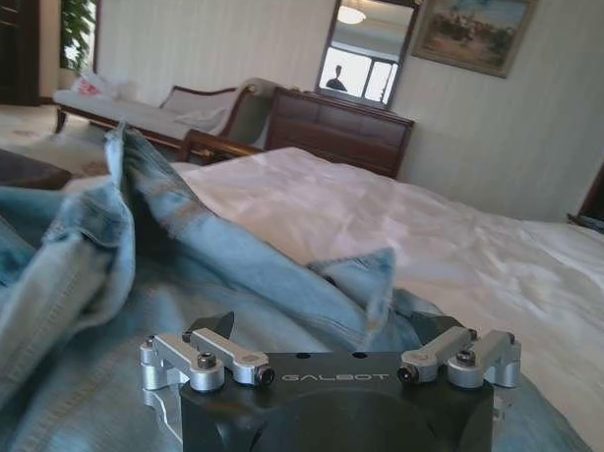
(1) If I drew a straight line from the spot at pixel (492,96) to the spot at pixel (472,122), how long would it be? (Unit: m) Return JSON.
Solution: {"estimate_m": 0.25}
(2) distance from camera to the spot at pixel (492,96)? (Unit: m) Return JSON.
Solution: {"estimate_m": 3.27}
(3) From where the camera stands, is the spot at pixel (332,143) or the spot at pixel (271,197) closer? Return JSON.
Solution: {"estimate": "spot at pixel (271,197)"}
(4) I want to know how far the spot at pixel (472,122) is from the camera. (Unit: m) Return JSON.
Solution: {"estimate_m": 3.36}
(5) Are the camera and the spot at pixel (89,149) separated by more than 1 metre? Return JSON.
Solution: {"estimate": true}
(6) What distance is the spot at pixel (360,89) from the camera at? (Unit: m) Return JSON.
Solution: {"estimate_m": 3.48}
